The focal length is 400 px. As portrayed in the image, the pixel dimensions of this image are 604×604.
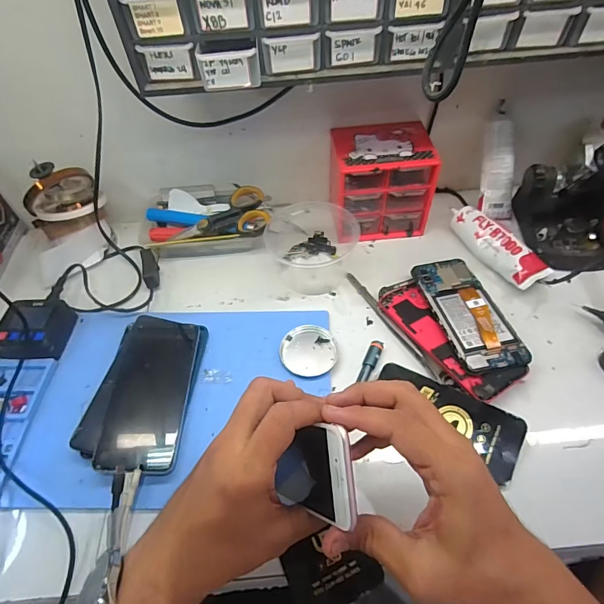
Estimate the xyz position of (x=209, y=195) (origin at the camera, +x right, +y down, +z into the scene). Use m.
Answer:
(-0.139, -0.160, 0.595)

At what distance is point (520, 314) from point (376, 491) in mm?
278

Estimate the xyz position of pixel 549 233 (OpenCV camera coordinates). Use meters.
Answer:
(0.343, -0.095, 0.550)

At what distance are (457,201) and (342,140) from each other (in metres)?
0.213

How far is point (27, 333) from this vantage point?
1.433ft

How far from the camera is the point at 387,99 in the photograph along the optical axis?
0.533 meters

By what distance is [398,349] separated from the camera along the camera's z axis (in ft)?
1.484

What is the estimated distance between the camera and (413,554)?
0.757ft

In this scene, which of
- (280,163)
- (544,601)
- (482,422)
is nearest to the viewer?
(544,601)

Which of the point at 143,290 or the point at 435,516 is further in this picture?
the point at 143,290

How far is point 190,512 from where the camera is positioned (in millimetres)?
246

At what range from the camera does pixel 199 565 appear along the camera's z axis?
23.9cm

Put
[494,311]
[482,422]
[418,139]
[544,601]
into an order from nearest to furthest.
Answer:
[544,601] < [482,422] < [494,311] < [418,139]

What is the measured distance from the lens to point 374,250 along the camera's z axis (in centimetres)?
55.9

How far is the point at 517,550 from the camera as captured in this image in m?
0.229

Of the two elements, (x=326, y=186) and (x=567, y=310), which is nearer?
(x=567, y=310)

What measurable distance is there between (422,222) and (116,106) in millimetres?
438

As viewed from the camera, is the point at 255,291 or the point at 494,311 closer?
the point at 494,311

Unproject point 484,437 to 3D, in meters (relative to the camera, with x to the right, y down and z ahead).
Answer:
(0.173, 0.129, 0.378)

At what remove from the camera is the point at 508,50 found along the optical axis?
1.228ft

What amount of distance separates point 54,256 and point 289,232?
1.019ft

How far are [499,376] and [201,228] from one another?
1.297ft

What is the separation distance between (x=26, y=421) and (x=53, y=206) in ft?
0.922
